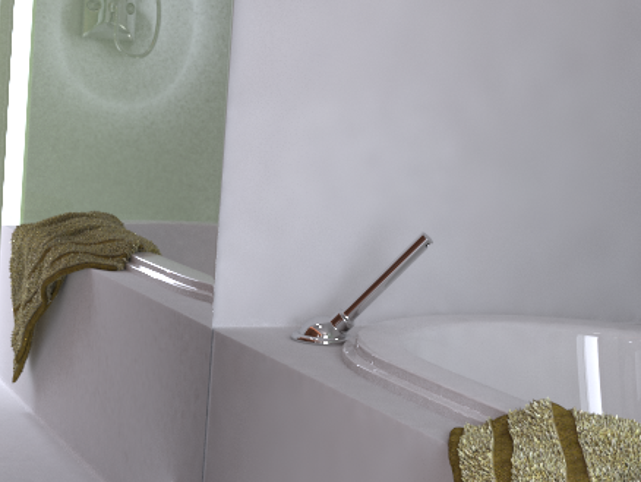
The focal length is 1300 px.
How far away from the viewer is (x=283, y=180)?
2.40m

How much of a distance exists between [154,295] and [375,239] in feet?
1.51

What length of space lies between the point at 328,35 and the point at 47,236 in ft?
2.10

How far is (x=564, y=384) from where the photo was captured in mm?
2491

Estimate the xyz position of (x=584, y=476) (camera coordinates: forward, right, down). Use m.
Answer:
(1.43, 0.29, 0.26)

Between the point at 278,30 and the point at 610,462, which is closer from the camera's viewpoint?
the point at 610,462

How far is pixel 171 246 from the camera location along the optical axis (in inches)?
90.3

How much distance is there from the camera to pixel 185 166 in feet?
7.50

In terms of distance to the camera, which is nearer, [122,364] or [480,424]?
[480,424]

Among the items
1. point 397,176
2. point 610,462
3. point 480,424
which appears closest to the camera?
point 610,462

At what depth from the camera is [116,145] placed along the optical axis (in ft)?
7.31

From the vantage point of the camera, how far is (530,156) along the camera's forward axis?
8.64ft

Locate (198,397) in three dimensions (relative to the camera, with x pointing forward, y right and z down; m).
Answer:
(2.35, -0.22, 0.28)

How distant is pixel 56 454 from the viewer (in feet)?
7.37

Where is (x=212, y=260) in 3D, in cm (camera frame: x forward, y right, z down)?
(233, -19, 3)

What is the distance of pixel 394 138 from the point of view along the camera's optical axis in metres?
2.49

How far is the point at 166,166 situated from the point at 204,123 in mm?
102

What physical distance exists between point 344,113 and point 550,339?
1.93ft

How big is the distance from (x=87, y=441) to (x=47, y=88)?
613 millimetres

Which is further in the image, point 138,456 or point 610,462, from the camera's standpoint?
point 138,456

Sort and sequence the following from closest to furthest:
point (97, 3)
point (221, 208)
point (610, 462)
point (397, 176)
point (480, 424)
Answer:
point (610, 462) → point (480, 424) → point (97, 3) → point (221, 208) → point (397, 176)

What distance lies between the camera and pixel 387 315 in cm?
253

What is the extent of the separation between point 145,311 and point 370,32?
26.4 inches
